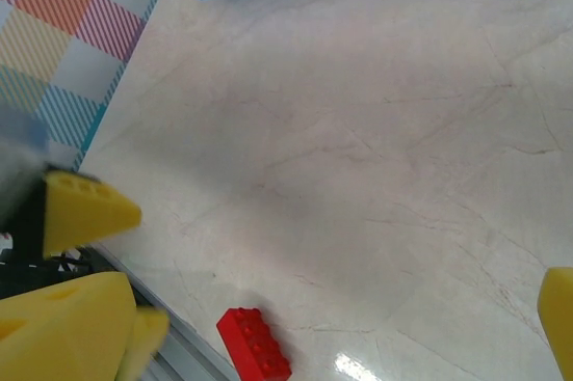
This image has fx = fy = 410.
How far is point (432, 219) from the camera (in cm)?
28.7
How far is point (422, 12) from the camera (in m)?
0.354
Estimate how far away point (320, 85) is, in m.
0.397
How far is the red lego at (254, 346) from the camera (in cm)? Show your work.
True span ≈ 3.4 cm
Endpoints: (230, 358), (273, 338)
Span in pixels = sqrt((273 - 230)^2 + (358 - 338)^2) = 47 px
Distance = focal length * true span / span in pixels = 410 * 3.4 / 47 = 29.7 cm
